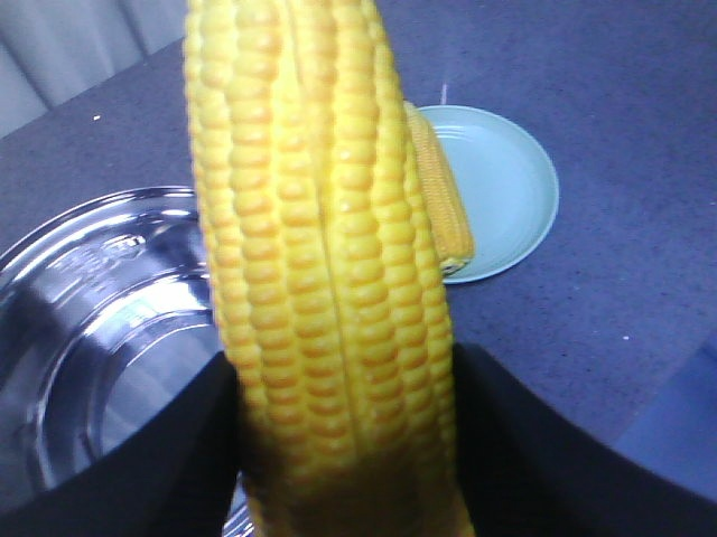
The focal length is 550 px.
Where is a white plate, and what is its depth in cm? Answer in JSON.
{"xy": [506, 178], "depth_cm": 50.2}
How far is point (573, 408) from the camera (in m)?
0.404
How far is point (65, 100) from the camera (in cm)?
64.4
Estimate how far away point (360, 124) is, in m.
0.090
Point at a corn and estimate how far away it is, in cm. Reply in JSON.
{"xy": [329, 293], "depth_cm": 8.8}
